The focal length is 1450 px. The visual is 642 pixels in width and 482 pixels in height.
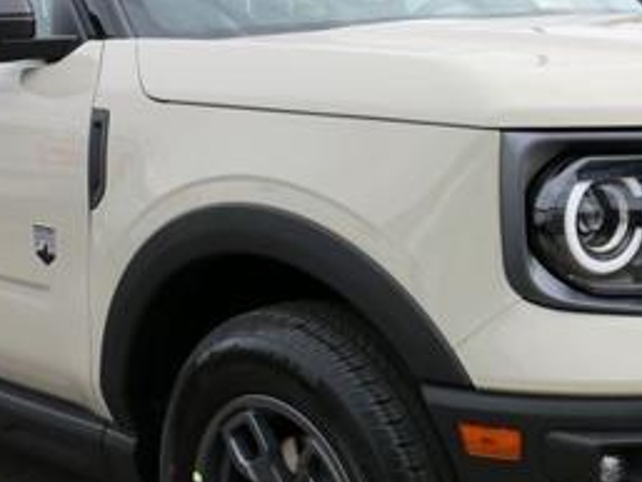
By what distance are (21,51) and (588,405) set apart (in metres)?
1.57

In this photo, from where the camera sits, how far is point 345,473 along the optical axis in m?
2.61

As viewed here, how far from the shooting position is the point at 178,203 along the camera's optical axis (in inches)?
113

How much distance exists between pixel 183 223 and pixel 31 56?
63 cm

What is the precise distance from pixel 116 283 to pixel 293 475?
0.59 meters

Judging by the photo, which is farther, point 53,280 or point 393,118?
point 53,280

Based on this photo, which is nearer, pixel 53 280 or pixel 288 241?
pixel 288 241

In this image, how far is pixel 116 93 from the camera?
3.07m

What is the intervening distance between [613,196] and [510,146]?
7.1 inches

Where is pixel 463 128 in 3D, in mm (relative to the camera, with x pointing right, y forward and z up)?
(230, 2340, 182)

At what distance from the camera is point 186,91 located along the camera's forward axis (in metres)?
2.90

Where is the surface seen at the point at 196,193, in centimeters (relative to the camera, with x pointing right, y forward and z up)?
(-24, 283, 9)

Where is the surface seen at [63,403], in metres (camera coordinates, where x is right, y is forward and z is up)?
(-0.60, 3.41, -0.38)

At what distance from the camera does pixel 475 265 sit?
2.32 meters

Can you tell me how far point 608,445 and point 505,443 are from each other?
17 centimetres

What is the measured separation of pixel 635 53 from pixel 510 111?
0.35 m

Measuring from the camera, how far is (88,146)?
10.3 ft

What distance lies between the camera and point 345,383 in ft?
8.32

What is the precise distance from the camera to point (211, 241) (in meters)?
2.78

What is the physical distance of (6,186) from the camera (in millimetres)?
3391
